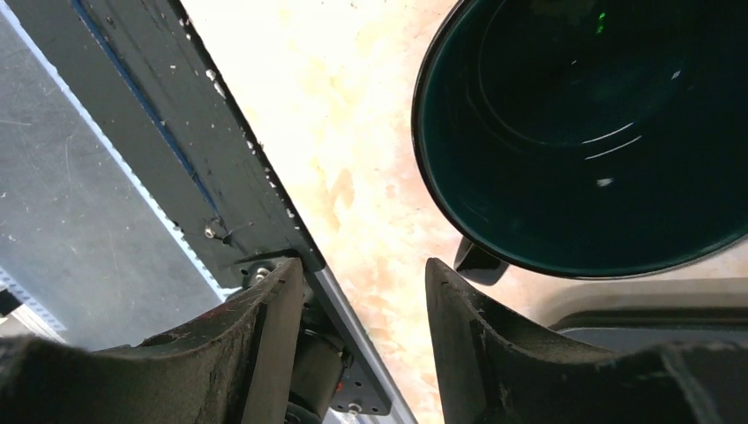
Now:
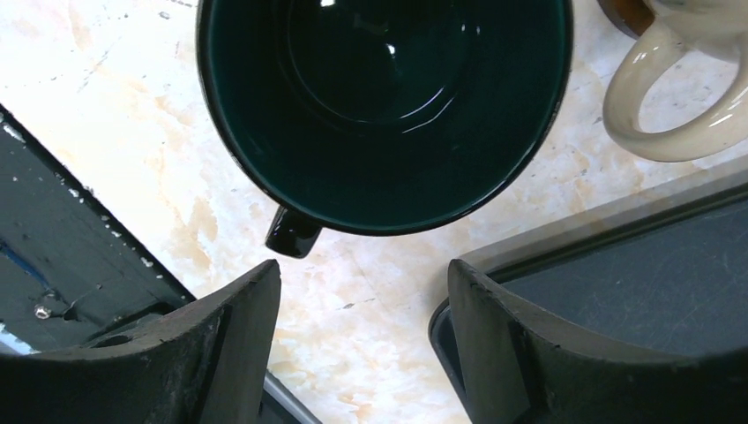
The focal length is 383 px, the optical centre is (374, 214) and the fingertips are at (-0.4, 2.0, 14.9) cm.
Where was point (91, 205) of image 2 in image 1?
[259, 157]
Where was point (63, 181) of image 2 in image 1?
[244, 134]
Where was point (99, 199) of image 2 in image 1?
[266, 153]
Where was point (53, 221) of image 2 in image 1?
[230, 164]
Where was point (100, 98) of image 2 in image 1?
[287, 70]
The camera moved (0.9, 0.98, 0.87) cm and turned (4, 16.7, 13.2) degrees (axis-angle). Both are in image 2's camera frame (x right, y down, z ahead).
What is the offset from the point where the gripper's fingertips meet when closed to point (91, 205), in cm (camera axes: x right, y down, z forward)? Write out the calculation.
In image 1: (259, 157)
Lens distortion: small, but the point shifts too little to triangulate reliably
Depth by eye ≈ 20.7 cm
Right of the camera ≈ -15.5 cm
Down from the camera ≈ -0.5 cm
From the fingertips = (right, down, depth) - fingertips = (-15.5, -0.5, 20.7) - (-0.4, 2.0, 14.9) = (-15.1, -2.5, 5.8) cm
Would the fingertips close on that exact spot? no
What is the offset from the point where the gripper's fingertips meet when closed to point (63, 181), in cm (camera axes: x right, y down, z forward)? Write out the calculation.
In image 1: (244, 134)
Lens distortion: small, but the point shifts too little to triangulate reliably
Depth by eye ≈ 19.8 cm
Right of the camera ≈ -16.4 cm
Down from the camera ≈ -1.7 cm
From the fingertips = (right, down, depth) - fingertips = (-16.4, -1.7, 19.8) - (-0.4, 2.0, 14.9) = (-16.0, -3.7, 4.9) cm
Would the fingertips close on that exact spot? no
